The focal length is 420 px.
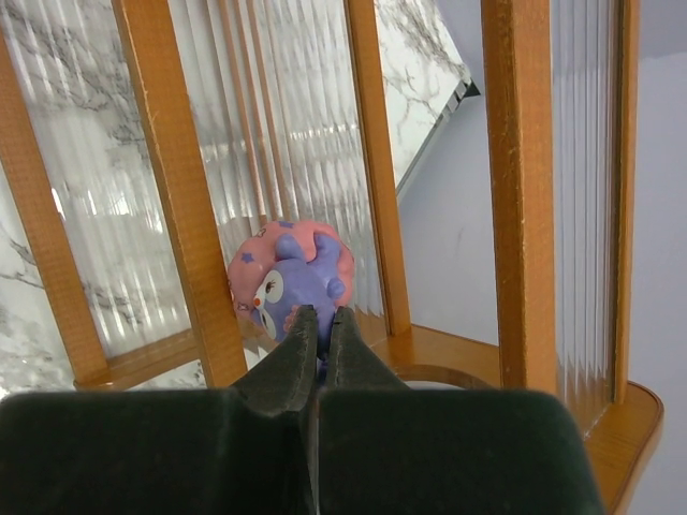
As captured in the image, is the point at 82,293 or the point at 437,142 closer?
the point at 82,293

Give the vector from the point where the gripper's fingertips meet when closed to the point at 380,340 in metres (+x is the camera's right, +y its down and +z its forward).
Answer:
(0.029, 0.035, 0.137)

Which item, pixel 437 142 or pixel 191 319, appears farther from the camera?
pixel 437 142

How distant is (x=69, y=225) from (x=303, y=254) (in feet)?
0.690

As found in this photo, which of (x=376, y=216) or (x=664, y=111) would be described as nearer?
(x=376, y=216)

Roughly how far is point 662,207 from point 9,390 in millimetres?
522

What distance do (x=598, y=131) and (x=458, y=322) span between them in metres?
0.282

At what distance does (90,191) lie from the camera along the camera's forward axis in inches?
11.63

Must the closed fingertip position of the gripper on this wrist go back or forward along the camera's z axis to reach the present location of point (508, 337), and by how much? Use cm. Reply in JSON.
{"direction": "back", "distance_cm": 2.7}

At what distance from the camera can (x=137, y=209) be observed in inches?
12.50

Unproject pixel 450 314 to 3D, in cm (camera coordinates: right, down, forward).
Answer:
(10.4, 5.5, 42.1)

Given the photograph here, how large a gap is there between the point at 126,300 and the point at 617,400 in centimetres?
32.0

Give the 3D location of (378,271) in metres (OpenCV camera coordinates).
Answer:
(0.021, 0.008, 0.279)

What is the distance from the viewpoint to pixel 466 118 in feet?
2.002

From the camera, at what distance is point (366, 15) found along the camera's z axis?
0.242m

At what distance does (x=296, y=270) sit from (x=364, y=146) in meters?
0.121

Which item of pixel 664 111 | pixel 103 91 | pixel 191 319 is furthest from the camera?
pixel 664 111

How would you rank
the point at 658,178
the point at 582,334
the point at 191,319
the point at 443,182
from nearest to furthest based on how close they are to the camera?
the point at 582,334
the point at 191,319
the point at 658,178
the point at 443,182

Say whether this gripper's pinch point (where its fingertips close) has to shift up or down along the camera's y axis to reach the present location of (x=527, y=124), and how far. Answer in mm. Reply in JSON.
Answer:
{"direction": "up", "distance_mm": 54}

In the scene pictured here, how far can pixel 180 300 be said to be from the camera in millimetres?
347

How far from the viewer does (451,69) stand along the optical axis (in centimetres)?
56.2

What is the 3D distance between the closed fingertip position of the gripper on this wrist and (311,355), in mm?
51

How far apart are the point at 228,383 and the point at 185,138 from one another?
117 millimetres

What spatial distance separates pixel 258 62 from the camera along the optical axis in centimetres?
37.1

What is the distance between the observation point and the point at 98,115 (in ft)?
0.964

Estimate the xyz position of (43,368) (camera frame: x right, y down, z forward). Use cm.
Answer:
(-20.9, 7.5, 28.8)

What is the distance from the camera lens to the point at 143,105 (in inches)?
6.75
